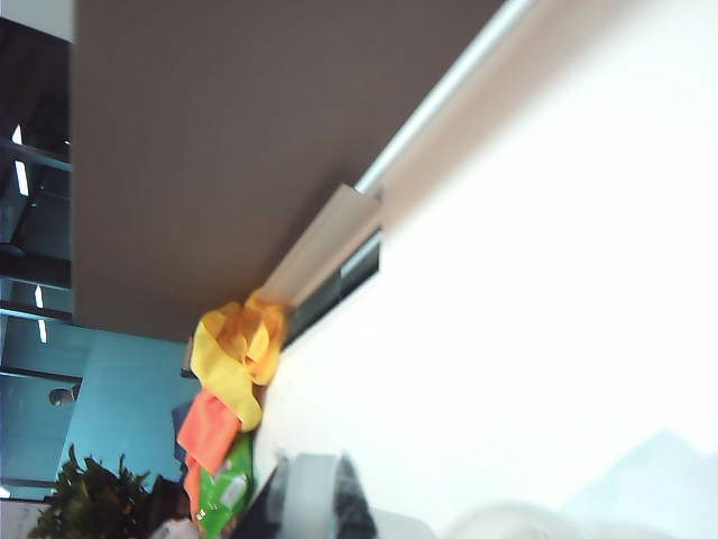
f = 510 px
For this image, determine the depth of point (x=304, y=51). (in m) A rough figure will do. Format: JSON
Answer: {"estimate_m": 0.45}
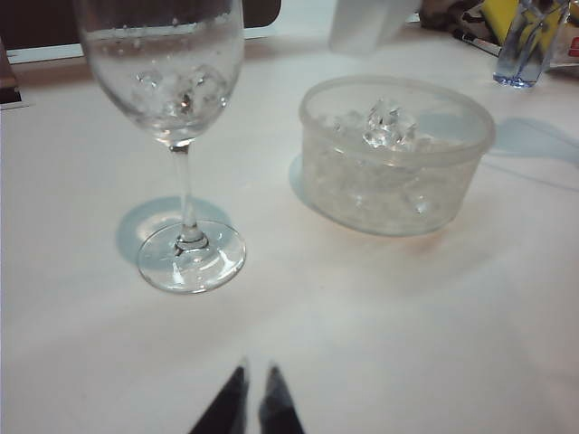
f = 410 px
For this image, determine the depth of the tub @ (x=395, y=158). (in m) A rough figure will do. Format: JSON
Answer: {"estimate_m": 0.28}
